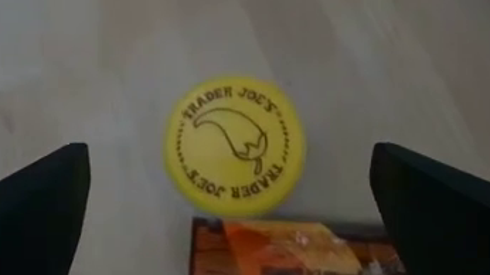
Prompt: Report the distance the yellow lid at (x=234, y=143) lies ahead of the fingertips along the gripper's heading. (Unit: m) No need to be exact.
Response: 0.04 metres

